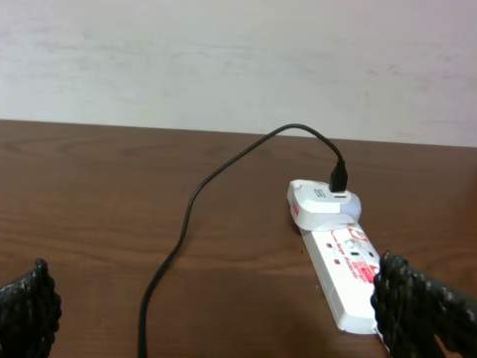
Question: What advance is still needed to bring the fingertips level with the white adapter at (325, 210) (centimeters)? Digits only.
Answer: 21.6

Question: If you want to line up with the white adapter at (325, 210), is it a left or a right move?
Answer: right

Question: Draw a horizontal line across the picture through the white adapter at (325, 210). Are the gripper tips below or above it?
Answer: below

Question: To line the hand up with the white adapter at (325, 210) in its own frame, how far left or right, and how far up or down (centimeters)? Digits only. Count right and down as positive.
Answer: 11.8, 9.7

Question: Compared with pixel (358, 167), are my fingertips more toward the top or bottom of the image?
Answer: bottom

